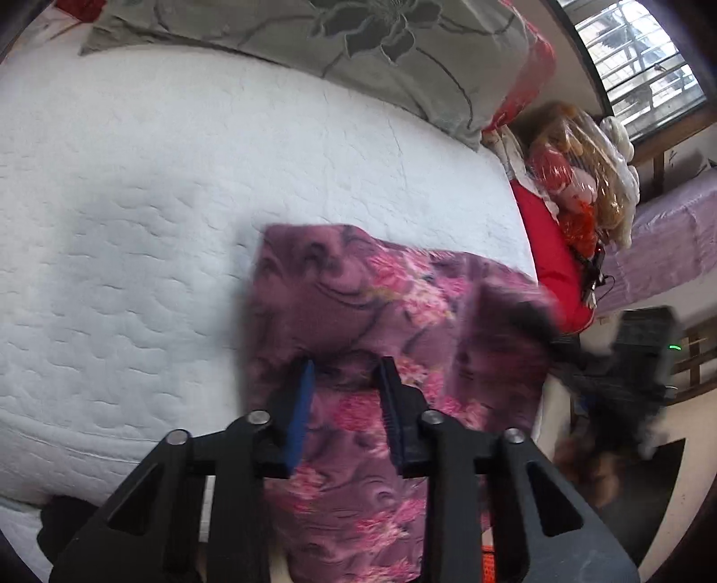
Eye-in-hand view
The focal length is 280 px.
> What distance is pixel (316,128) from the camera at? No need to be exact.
Roughly 24 cm
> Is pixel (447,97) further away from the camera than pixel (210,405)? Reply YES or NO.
YES
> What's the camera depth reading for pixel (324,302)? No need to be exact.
Roughly 14 cm
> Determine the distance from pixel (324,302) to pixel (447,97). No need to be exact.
Roughly 41 cm
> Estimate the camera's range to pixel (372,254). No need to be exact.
Roughly 15 cm
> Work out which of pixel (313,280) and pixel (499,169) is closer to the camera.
Pixel (313,280)
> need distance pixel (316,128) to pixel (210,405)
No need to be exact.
Roughly 26 cm
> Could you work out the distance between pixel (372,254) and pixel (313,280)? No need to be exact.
Roughly 4 cm
